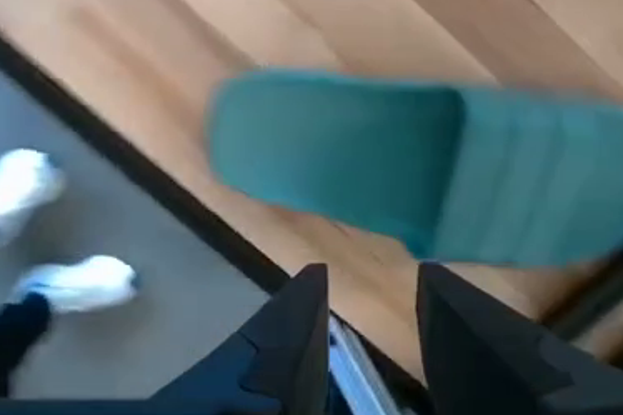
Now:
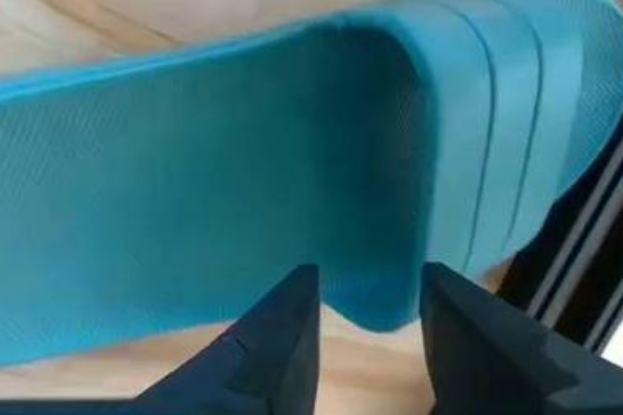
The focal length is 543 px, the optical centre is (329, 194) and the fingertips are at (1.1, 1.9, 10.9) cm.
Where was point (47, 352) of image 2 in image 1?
[266, 198]
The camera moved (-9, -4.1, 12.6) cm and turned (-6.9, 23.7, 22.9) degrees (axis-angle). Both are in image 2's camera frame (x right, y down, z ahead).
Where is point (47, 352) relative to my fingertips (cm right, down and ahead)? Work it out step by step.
In image 1: (266, 198)
Lens distortion: small
With the camera's turn undone = (266, 198) rotated by (6.9, -23.7, -22.9) degrees = (11, 206)
Parallax in y = 206 − 352 = -146 px
Pixels from centre = 206 − 194 = 12 px
Depth = (focal length × move down − pixels from centre × move ahead) ÷ parallax = (543 × (-4.1) − 12 × 12.6) ÷ (-146) = (-2226.3 − 151.2) ÷ (-146) = -2377.5 ÷ (-146) = 16.3 cm
Right of the camera = (x − centre x) × depth ÷ focal length = (47 − 329) × 16.3 ÷ 543 = -8.5 cm
Down from the camera = (y − centre y) × depth ÷ focal length = (352 − 194) × 16.3 ÷ 543 = 4.7 cm
Offset = (right, down, depth) − fingertips = (-8.5, 4.7, 16.3) − (1.1, 1.9, 10.9) = (-9.6, 2.8, 5.4) cm
Between the fingers? no
